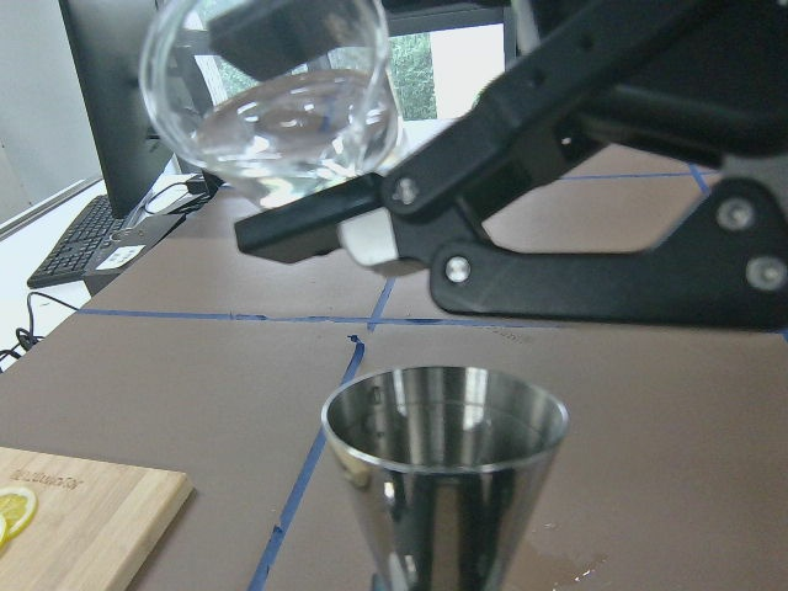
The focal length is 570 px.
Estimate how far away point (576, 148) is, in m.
0.120
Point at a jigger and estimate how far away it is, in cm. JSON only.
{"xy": [438, 522], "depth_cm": 17.1}
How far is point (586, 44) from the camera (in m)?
0.101
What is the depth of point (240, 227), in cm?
13.9
